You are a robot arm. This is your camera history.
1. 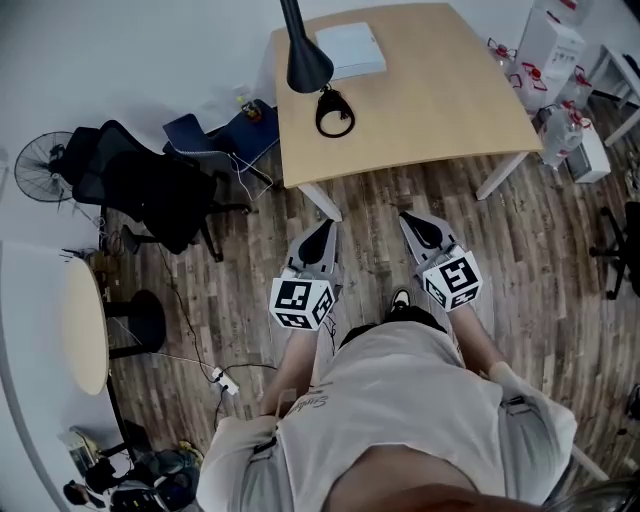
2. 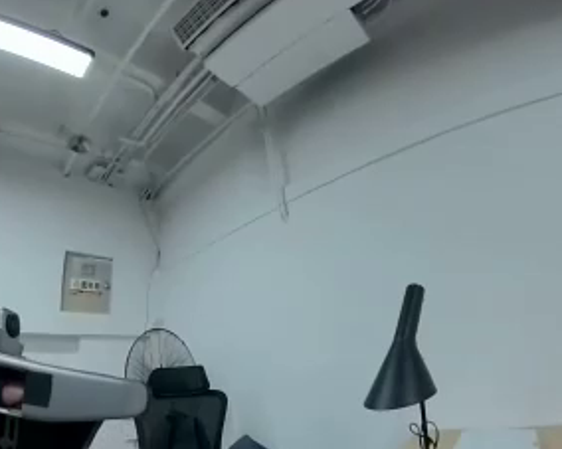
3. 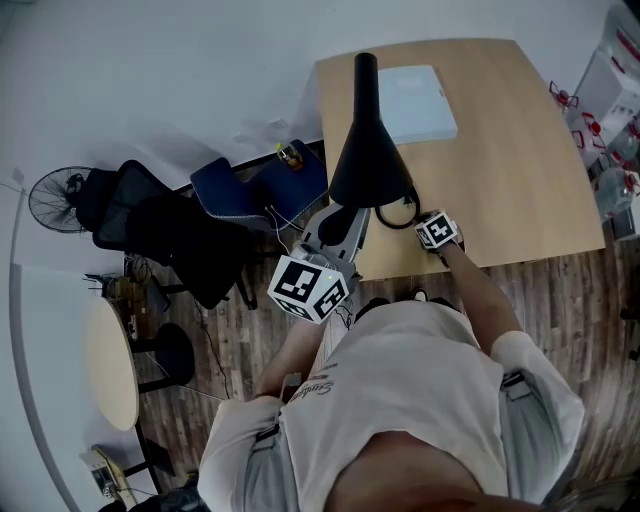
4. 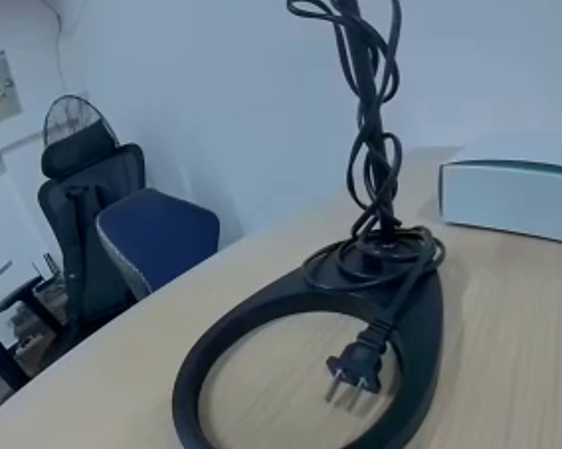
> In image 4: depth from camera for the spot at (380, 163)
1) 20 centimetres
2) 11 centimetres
1)
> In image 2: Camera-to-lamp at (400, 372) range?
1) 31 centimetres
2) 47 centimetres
2)
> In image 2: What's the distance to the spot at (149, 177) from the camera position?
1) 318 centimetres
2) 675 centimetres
1)
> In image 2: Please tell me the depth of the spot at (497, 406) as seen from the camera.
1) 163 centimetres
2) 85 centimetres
2)
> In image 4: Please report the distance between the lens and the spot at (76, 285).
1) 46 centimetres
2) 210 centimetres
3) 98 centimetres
3)
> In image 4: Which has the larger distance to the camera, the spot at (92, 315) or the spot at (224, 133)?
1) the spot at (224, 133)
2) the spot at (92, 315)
1)
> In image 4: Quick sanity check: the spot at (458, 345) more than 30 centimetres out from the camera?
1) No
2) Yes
1)
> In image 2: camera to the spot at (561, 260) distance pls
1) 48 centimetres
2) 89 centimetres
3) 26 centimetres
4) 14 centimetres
2)
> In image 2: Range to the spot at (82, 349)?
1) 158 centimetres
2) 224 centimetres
2)
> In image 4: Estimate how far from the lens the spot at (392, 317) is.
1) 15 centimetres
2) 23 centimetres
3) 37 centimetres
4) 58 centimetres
1)
